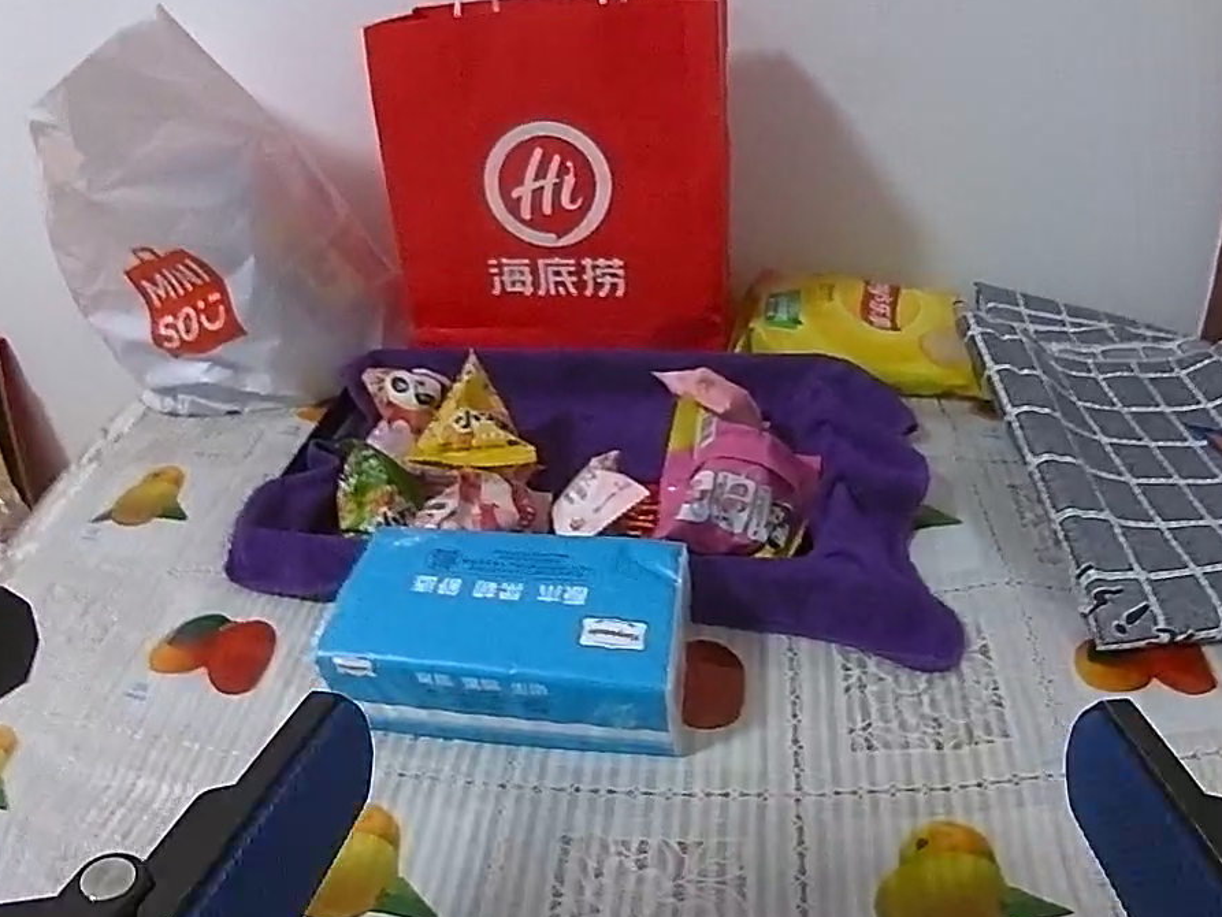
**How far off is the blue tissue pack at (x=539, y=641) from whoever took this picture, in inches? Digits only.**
12.9

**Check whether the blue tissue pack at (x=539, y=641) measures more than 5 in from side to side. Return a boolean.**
False

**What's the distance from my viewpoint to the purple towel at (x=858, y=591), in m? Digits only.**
0.389

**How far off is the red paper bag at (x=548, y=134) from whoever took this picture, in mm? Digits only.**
486

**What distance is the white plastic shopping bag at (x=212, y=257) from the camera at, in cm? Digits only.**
48.5

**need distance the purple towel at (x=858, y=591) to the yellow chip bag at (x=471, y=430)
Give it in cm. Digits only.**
22.7

